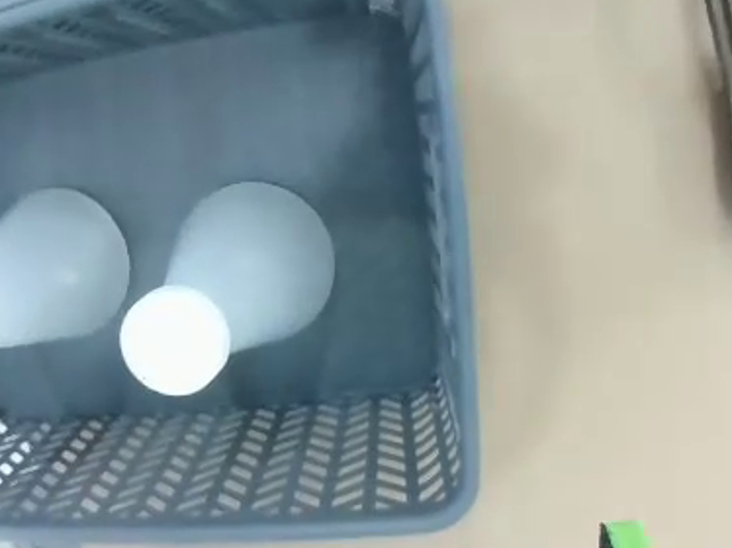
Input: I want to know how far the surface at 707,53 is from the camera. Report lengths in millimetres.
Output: About 337 millimetres
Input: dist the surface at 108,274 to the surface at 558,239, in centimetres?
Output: About 23.8 centimetres
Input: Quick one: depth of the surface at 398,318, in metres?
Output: About 0.377 metres
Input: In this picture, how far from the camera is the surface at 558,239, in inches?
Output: About 14.5 inches
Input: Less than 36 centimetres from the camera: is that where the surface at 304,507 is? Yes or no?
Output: Yes
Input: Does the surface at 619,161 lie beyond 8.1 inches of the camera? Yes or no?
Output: Yes
